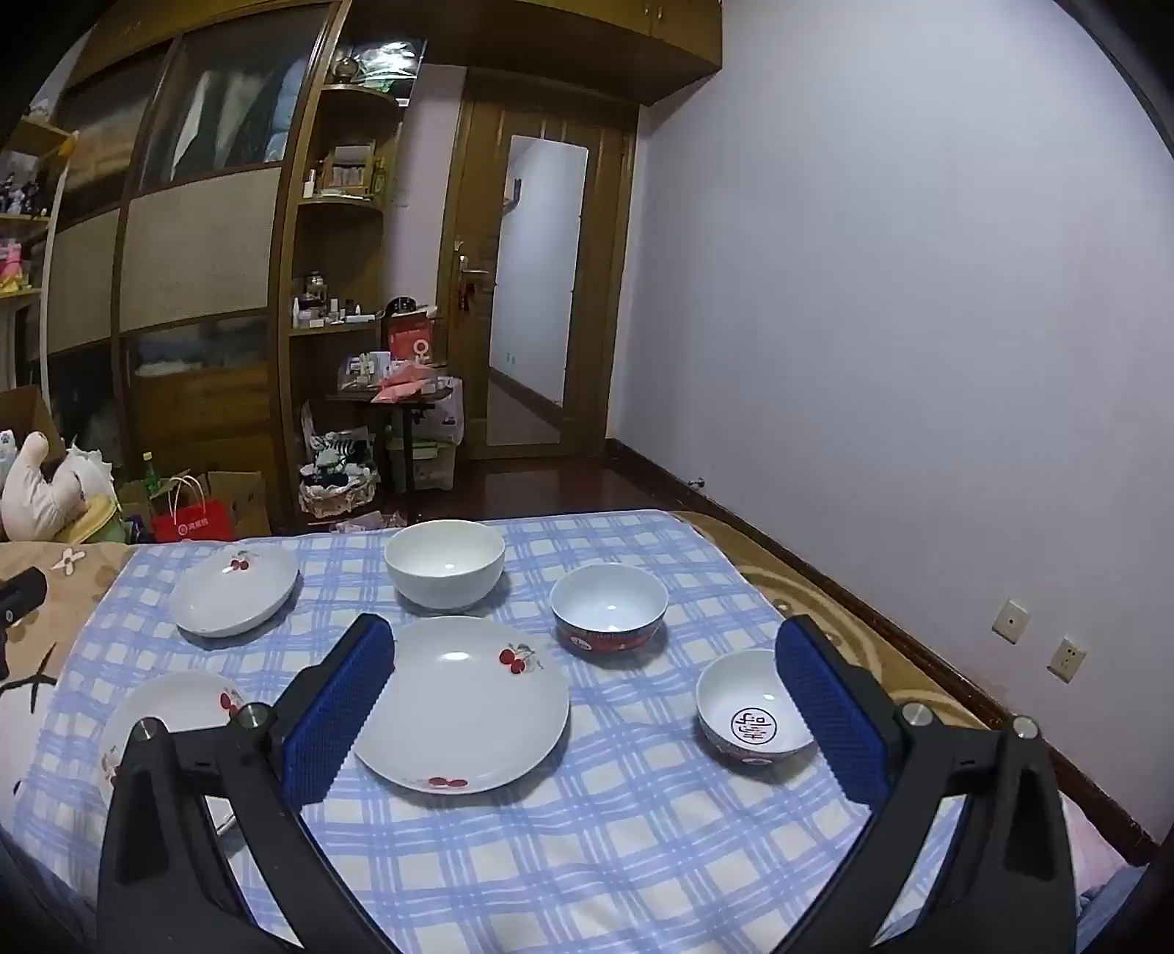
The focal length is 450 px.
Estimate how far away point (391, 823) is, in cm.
22.5
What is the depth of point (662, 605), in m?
0.420
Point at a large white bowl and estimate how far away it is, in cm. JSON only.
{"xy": [458, 558], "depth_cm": 51.7}
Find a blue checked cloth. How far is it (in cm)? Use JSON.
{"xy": [629, 842], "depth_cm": 23.6}
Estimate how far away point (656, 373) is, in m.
2.066
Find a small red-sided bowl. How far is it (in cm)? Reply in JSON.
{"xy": [609, 607], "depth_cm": 46.0}
